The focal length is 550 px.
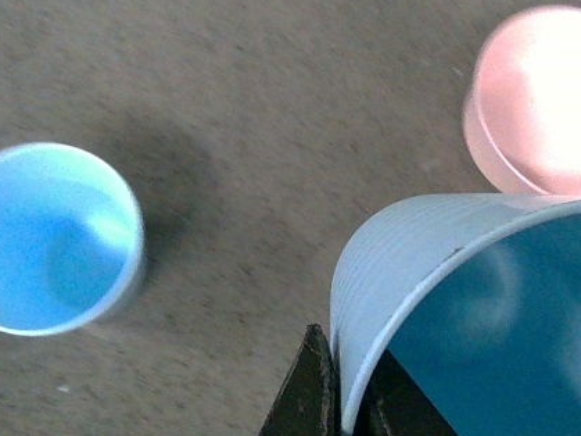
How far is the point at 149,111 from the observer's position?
1.038 ft

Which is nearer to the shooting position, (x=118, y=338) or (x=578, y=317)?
(x=578, y=317)

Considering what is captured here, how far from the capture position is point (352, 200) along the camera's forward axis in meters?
0.32

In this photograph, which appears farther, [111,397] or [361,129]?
[361,129]

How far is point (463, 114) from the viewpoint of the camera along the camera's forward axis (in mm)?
343

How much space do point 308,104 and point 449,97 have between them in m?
0.09

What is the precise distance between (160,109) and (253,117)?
5.4 centimetres

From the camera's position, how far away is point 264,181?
1.032 feet

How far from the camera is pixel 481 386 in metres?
0.15

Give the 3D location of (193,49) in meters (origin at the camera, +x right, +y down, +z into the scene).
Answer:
(-0.058, -0.101, 0.330)

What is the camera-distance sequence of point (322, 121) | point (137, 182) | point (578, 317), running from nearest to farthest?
point (578, 317) < point (137, 182) < point (322, 121)

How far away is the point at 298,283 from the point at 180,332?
6.7 centimetres

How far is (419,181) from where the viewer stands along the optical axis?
1.072 ft

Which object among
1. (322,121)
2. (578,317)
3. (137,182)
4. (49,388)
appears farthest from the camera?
(322,121)

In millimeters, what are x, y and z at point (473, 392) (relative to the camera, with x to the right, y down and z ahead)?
(51, 49, 154)

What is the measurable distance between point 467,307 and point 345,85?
20.6 cm

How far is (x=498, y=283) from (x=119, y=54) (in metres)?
0.26

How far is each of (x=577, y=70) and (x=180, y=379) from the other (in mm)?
298

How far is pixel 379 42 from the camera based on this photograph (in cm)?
34.8

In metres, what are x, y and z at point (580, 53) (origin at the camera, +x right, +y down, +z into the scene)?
(0.177, -0.100, 0.333)

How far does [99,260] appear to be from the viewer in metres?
0.29

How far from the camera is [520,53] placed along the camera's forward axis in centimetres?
33.3

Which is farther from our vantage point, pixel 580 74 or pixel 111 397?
pixel 580 74
